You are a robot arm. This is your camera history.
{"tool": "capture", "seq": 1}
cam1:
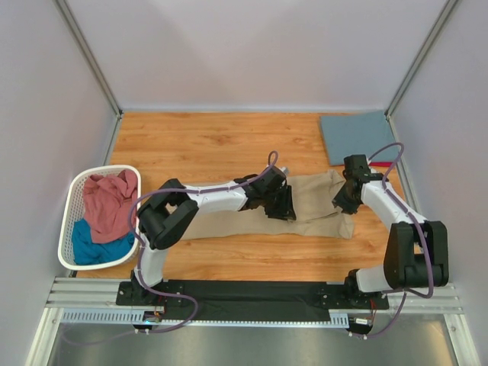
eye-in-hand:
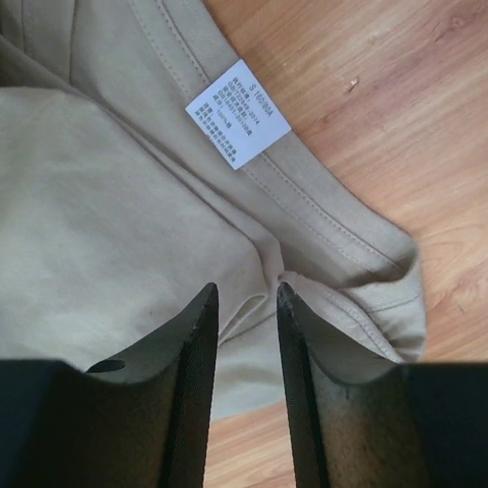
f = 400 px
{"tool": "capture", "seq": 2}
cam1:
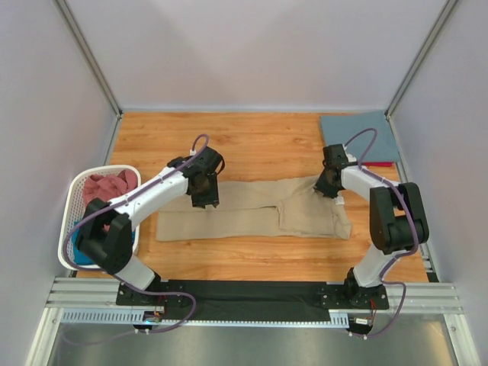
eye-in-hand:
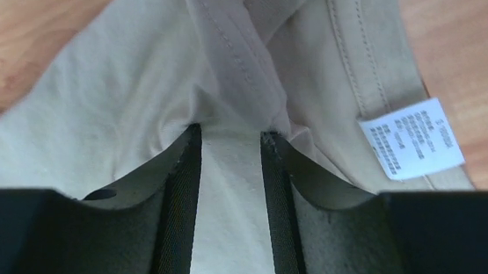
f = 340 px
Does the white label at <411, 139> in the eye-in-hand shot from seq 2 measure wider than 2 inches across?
No.
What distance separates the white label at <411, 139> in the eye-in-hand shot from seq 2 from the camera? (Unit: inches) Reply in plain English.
Roughly 5.1 inches from the viewpoint.
